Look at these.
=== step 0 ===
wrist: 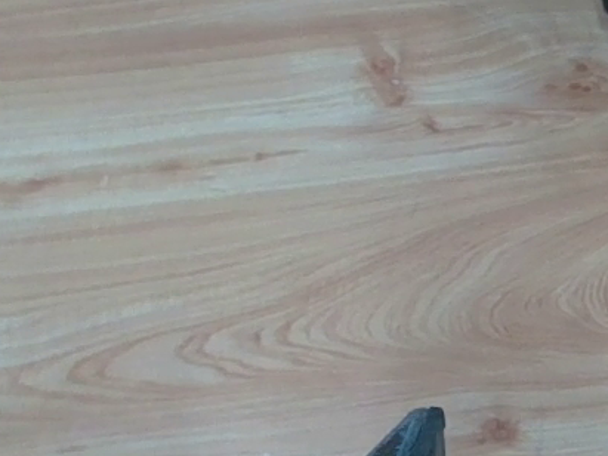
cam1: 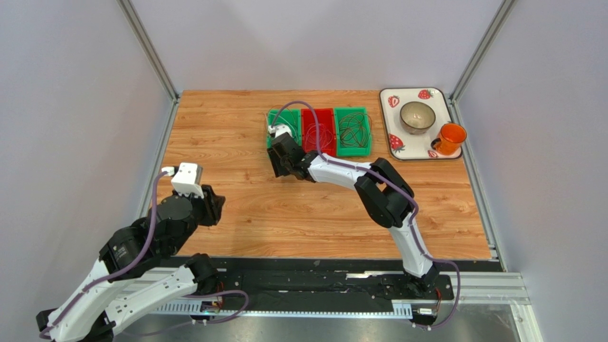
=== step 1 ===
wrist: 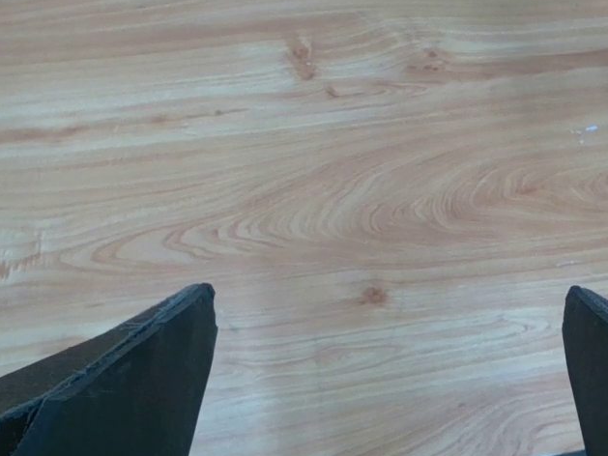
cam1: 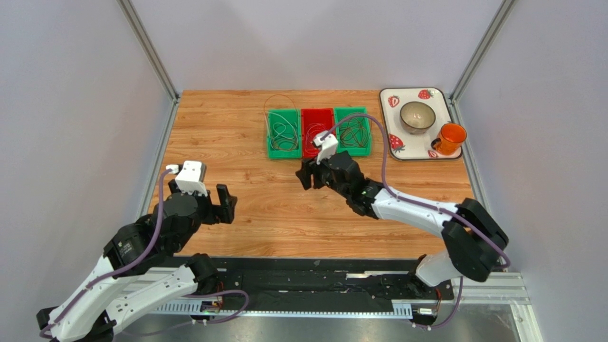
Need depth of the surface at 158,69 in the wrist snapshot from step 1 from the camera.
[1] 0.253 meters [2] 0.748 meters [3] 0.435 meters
[3]
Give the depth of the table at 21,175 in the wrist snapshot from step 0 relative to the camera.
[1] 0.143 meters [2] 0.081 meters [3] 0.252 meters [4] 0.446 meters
[4]
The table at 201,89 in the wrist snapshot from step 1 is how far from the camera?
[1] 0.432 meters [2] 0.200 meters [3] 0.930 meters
[1]
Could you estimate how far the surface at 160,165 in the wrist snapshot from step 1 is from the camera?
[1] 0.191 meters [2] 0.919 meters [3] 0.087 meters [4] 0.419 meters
[4]
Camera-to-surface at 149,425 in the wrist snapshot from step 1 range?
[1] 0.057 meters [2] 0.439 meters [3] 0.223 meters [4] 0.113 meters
[4]
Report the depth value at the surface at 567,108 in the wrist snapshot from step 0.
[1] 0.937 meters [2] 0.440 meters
[2]
